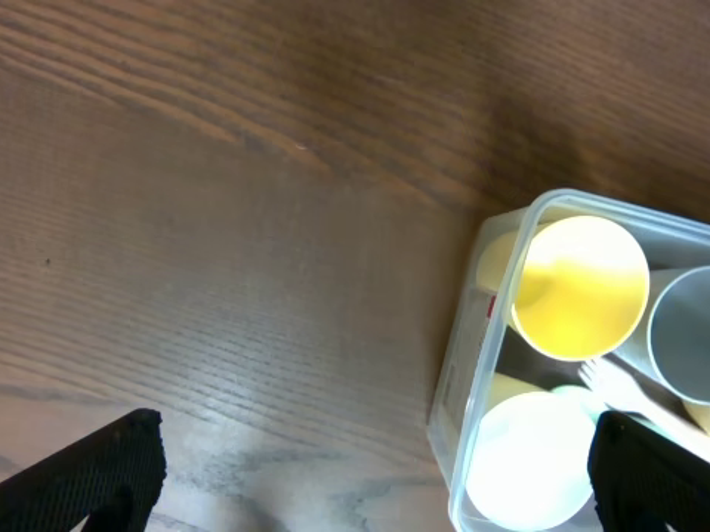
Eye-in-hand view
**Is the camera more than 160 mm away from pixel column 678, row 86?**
yes

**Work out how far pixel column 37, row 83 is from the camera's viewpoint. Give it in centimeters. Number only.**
29.6

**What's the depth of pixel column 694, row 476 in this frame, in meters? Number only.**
0.066

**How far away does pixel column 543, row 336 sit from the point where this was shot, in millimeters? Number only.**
263

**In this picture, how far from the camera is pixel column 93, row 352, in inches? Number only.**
12.2

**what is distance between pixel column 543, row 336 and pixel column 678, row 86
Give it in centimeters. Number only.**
22.2

